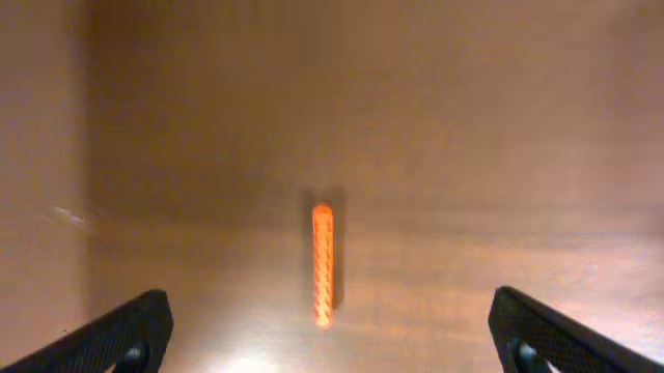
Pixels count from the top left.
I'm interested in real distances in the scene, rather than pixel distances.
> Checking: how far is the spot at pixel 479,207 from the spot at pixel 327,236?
Just about 149 mm.
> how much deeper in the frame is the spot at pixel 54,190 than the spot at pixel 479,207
100 mm, approximately.
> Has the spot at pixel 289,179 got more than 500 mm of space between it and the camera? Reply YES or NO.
NO
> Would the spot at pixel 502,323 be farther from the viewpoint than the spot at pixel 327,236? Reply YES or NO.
NO
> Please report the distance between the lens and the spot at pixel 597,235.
It's about 301 mm away.
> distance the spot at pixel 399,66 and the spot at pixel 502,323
approx 285 mm
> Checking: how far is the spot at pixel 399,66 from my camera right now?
The spot at pixel 399,66 sits about 329 mm away.
